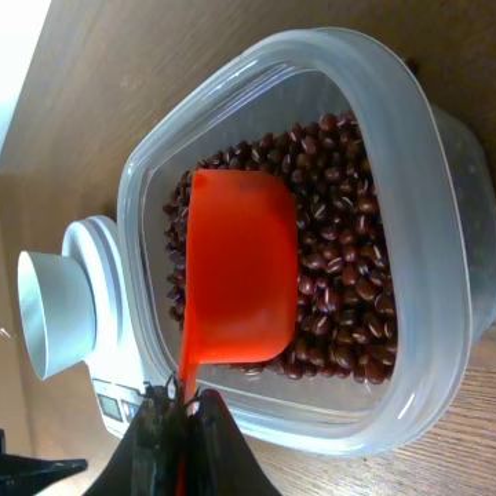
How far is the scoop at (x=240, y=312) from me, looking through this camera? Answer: ~11.8 centimeters.
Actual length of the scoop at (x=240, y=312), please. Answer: ~5.7 centimeters.
